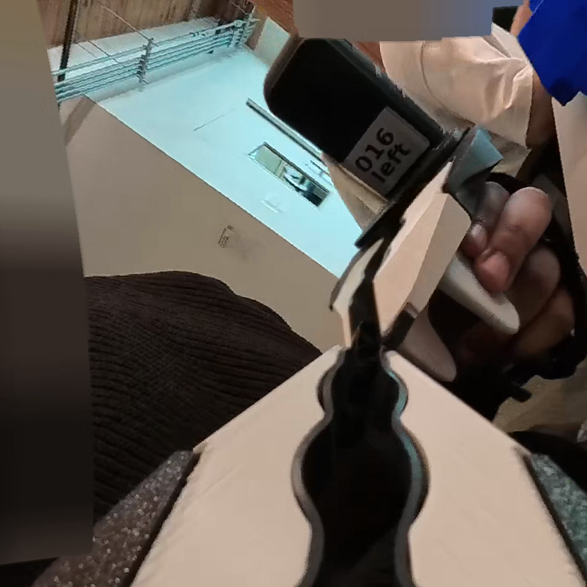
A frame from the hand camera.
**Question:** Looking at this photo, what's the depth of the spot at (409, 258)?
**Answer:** 17.0 centimetres.

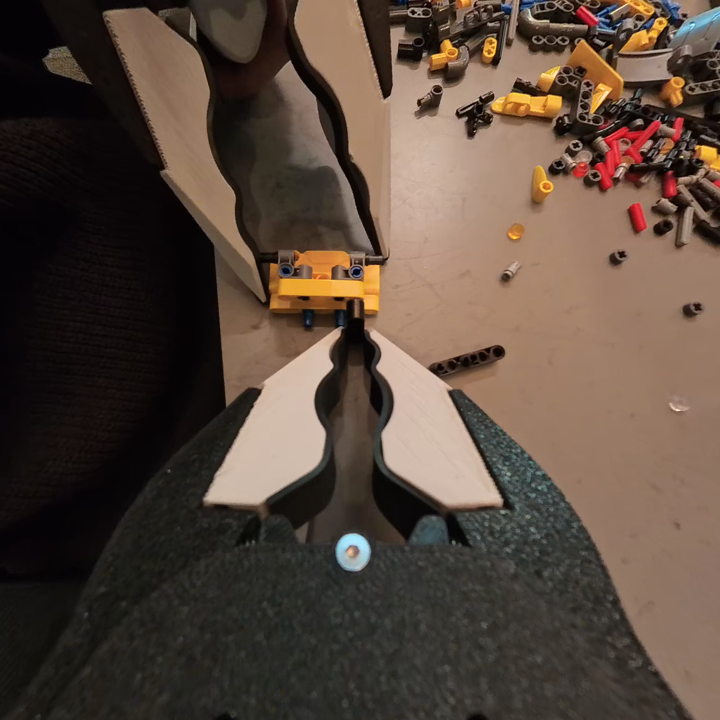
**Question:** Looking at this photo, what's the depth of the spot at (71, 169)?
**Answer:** 16.3 centimetres.

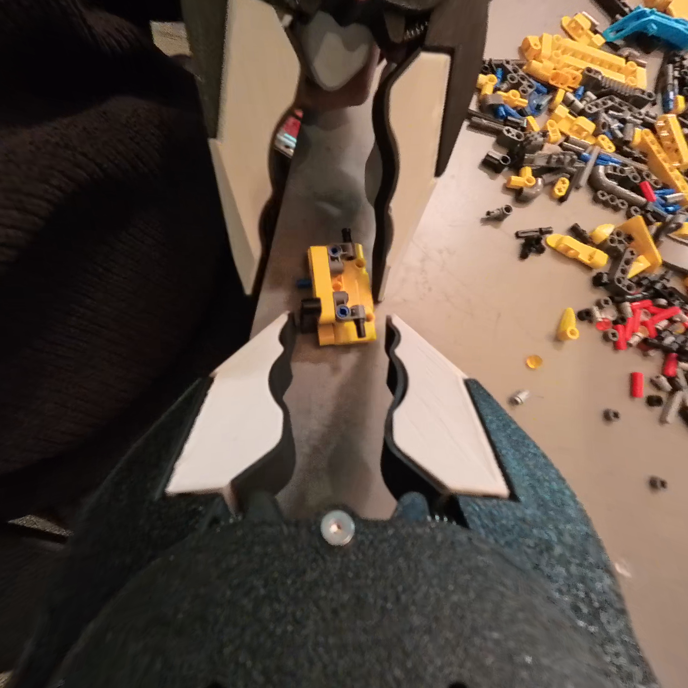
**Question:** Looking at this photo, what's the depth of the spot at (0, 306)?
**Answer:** 12.0 centimetres.

